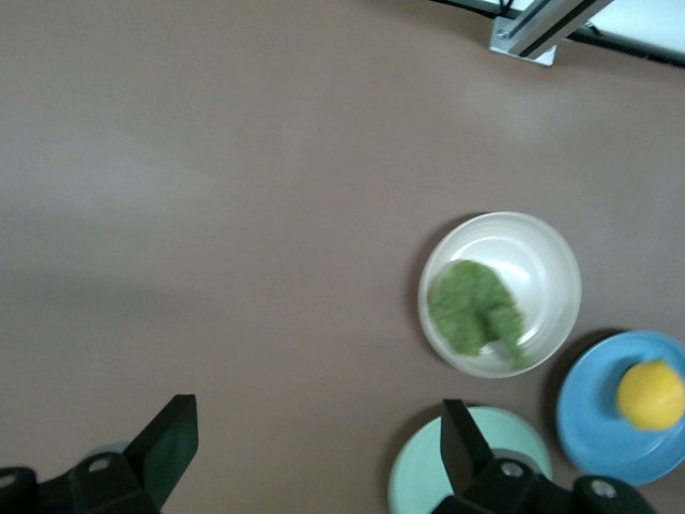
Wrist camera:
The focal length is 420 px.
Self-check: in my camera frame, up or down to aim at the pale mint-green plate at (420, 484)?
Down

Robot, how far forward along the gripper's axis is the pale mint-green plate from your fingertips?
328mm

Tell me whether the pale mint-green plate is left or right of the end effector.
Right

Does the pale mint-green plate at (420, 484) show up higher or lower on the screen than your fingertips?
Lower

